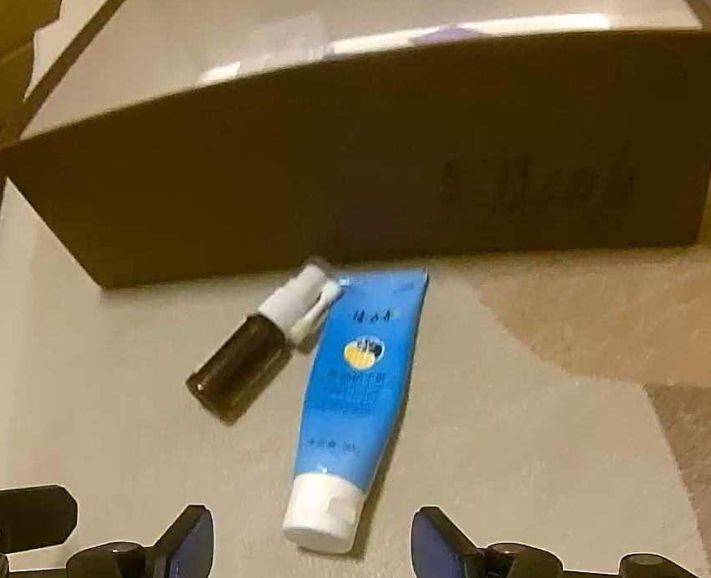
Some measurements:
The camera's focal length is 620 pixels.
What's the length of the vector from the spot at (181, 55) to the spot at (223, 46)? I need it in cm. Just the number.
3.5
Quick one: depth of the spot at (353, 407)? I need it in cm. Just the number.
25.2
how far is the spot at (18, 425) from the spot at (353, 407) in real life
I need it in cm. Just the number.
20.5
I'd like the distance from the camera to the spot at (197, 444). I need it in cm. Just the number.
27.7
